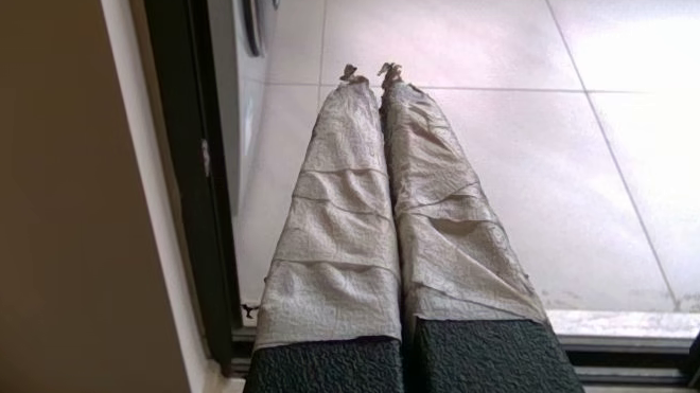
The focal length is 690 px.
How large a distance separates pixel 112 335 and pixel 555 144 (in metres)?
1.187

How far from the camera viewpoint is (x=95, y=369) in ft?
3.467

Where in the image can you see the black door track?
[624, 363]

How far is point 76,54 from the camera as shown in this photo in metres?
0.606

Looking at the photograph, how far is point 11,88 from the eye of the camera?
0.646m

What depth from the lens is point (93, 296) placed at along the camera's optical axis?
0.907 metres

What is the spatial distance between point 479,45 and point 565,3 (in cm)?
38.9

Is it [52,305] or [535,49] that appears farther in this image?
[535,49]

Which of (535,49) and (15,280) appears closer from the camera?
(15,280)

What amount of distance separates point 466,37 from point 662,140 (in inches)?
26.17

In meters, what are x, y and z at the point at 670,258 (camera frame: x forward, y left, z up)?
(1.470, -0.664, -0.127)

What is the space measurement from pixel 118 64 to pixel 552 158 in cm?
128.9

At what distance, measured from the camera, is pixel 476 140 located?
1745 millimetres

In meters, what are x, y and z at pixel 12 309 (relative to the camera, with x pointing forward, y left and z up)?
(0.964, 0.477, -0.160)

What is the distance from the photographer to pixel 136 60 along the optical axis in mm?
693

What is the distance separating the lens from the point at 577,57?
6.682 ft

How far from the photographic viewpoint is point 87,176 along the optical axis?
73.1 cm
